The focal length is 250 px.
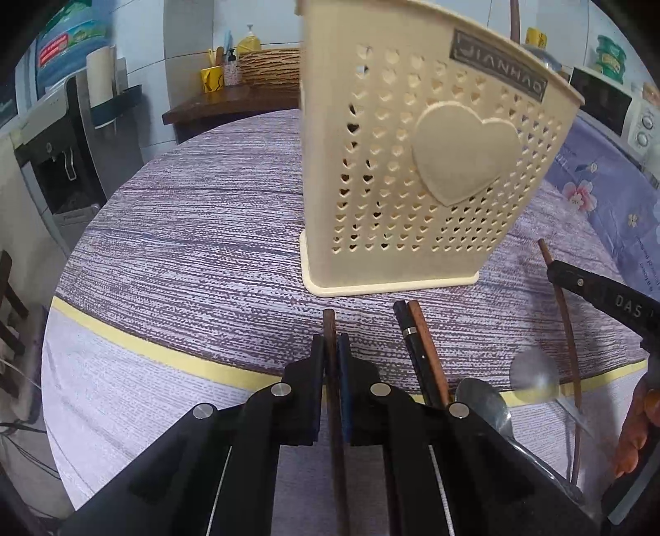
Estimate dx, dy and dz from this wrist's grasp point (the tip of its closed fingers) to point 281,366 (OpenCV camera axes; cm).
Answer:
(-2.6, 1.2, -0.6)

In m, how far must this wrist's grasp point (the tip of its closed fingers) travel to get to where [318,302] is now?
0.029

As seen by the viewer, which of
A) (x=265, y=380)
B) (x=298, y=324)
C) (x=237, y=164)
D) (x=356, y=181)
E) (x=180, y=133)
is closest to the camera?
(x=356, y=181)

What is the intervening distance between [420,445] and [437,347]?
0.309 ft

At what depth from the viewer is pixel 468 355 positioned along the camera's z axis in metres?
0.134

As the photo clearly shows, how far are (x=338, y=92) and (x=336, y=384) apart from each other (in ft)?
0.400

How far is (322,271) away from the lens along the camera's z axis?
14.2 centimetres

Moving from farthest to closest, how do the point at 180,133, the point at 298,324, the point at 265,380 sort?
the point at 180,133
the point at 298,324
the point at 265,380

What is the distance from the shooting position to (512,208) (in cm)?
11.5

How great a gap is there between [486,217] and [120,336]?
0.778ft

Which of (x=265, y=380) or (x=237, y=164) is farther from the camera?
(x=237, y=164)

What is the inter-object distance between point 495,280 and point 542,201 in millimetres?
268

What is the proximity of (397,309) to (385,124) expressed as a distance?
0.105 meters

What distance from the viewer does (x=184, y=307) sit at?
0.140m

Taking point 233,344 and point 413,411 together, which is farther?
point 233,344

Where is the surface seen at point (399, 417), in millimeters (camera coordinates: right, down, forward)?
(20, 41, 63)

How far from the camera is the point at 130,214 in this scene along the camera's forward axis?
19.6 centimetres

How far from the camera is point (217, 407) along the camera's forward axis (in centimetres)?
10.7

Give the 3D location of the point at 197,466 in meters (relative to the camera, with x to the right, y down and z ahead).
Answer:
(-0.033, 0.047, 0.043)

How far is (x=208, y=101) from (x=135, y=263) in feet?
2.182

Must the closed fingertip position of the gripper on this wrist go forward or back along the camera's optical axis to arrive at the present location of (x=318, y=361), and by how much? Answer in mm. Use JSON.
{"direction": "back", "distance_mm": 35}

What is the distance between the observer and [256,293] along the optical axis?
0.497ft

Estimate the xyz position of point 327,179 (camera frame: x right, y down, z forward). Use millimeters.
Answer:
(-1, -38, 93)

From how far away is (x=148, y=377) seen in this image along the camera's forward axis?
0.109 m

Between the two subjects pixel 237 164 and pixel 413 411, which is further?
pixel 237 164

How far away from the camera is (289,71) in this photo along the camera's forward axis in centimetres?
50.2

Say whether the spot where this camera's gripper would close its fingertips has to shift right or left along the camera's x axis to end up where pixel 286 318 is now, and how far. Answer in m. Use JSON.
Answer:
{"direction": "left", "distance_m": 0.025}
